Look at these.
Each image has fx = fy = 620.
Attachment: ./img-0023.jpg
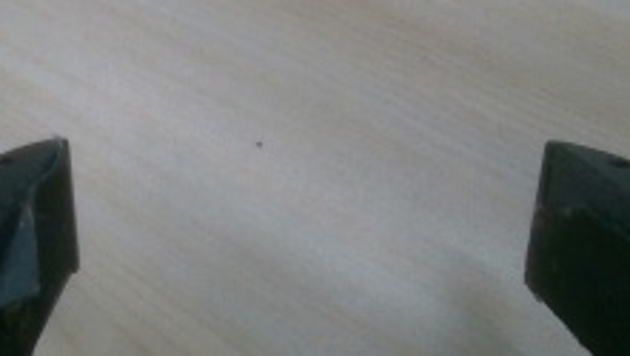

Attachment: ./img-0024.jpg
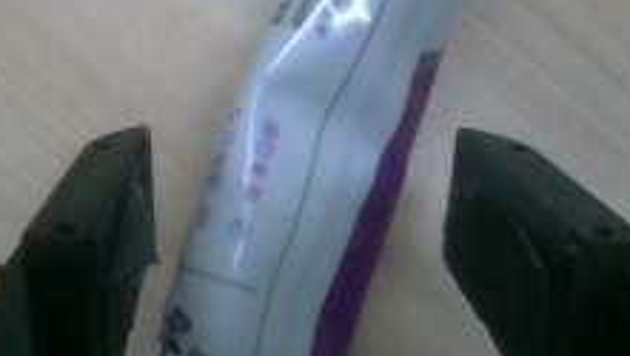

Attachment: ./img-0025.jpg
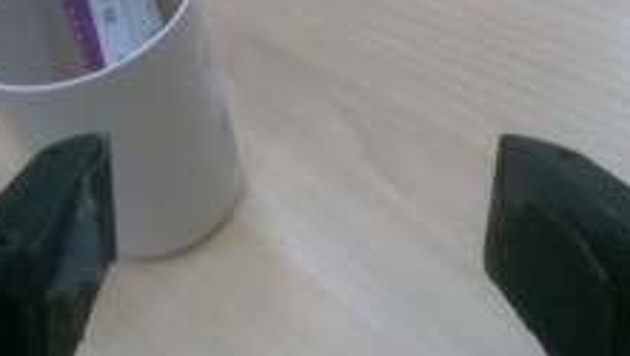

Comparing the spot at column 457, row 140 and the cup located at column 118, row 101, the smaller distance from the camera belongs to the cup located at column 118, row 101.
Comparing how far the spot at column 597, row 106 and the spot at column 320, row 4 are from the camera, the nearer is the spot at column 597, row 106.
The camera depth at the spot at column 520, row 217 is 9.3 cm.
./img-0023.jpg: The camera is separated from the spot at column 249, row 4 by 15.3 cm.
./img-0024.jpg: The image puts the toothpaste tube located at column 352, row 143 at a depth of 10.8 cm.
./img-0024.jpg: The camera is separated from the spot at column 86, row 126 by 12.6 cm.
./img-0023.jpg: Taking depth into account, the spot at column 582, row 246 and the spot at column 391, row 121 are 6.2 cm apart.
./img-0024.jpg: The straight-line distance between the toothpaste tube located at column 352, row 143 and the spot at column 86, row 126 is 5.7 cm.
